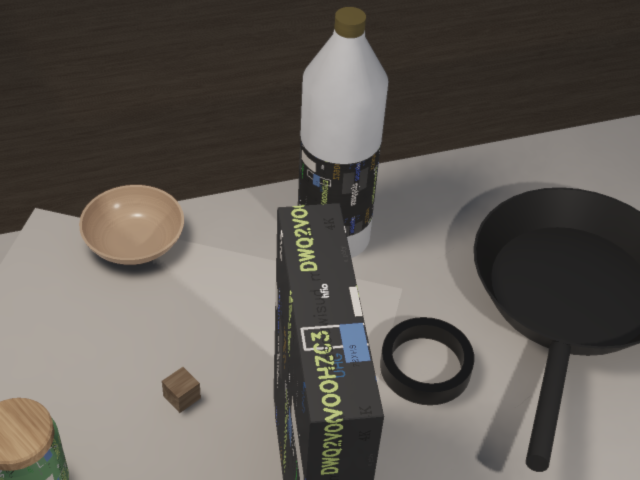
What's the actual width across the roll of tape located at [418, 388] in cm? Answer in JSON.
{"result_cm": 9.6}

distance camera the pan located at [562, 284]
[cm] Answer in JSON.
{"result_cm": 120.2}

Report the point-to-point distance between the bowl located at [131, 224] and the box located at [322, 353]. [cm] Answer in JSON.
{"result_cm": 53.0}

